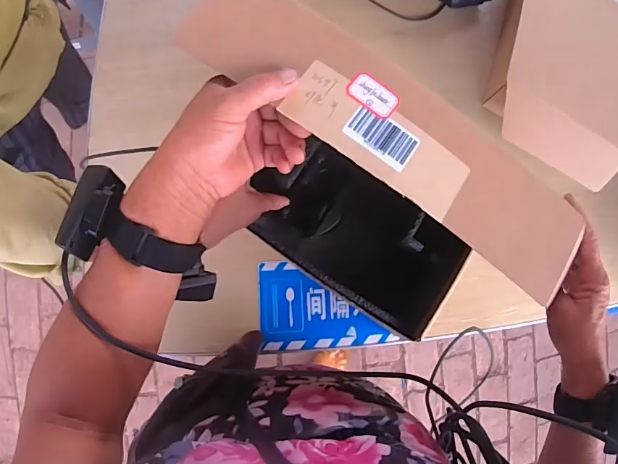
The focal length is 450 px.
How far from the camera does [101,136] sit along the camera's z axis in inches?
23.00

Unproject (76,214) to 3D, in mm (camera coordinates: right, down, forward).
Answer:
(-167, -12, 292)

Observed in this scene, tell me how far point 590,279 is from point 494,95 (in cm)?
41.6

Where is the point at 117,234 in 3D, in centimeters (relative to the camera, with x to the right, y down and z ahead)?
(-13.2, 0.2, 28.9)

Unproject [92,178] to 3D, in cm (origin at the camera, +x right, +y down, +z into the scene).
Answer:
(-16.0, -3.9, 30.3)

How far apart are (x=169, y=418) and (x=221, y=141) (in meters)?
0.277

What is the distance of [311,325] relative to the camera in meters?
0.593

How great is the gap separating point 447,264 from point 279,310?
0.749 ft

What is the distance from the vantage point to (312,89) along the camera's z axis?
1.021ft

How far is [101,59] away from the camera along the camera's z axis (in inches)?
23.74

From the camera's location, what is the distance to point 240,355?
414 mm

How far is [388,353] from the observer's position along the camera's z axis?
1.357 metres

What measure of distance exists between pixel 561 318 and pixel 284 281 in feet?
1.176

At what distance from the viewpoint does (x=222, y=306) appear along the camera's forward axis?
67.5 cm

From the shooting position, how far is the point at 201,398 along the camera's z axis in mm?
397

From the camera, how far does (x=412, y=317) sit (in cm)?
53.1
